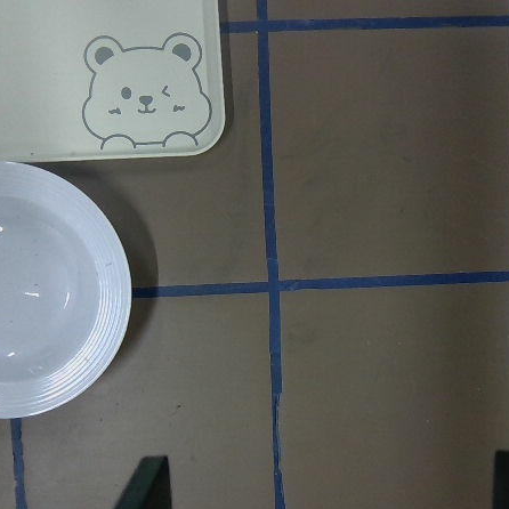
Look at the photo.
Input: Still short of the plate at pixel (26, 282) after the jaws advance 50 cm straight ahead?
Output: No.
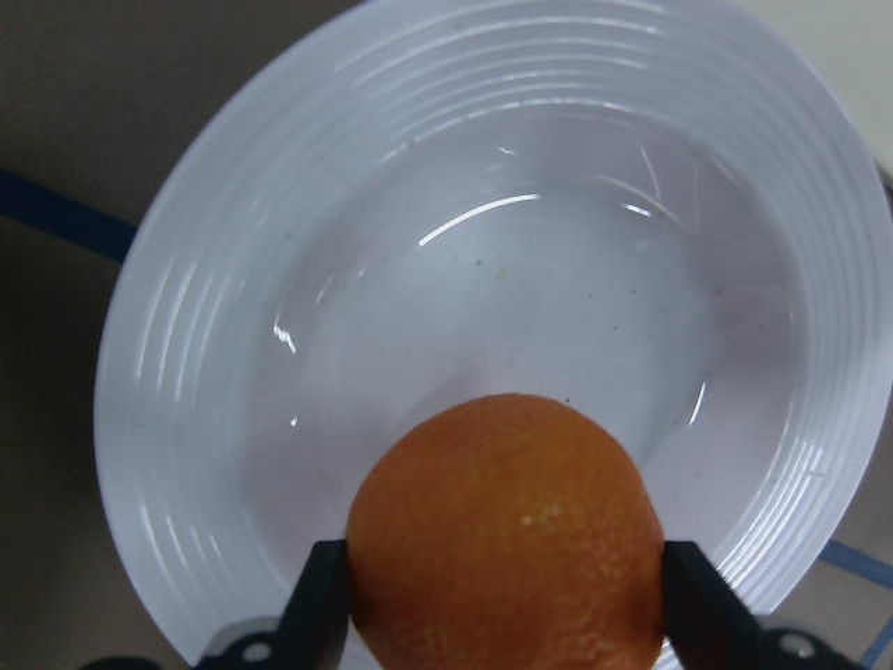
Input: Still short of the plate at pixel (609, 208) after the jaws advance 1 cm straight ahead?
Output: Yes.
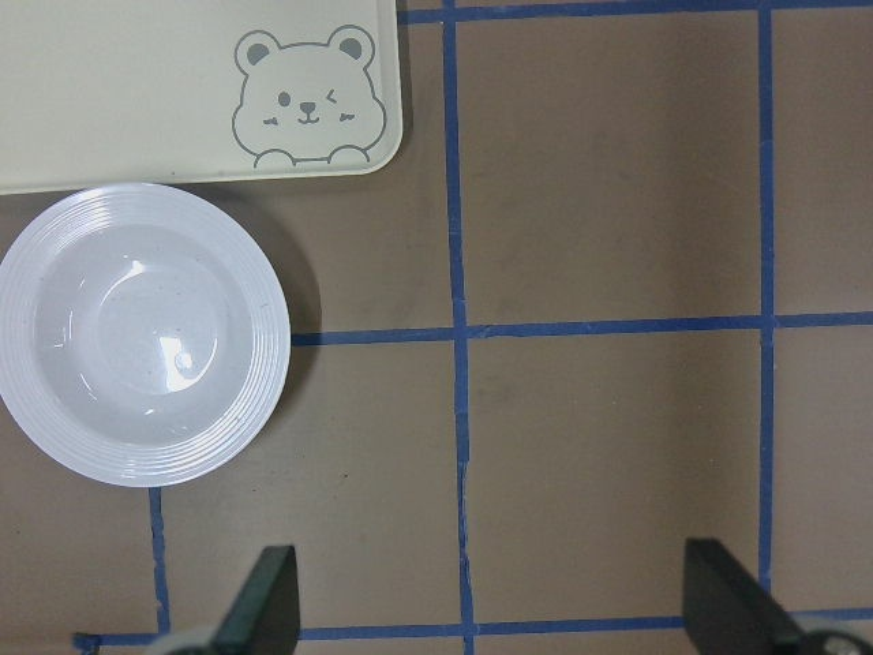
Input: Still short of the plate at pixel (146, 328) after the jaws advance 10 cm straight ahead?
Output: Yes.
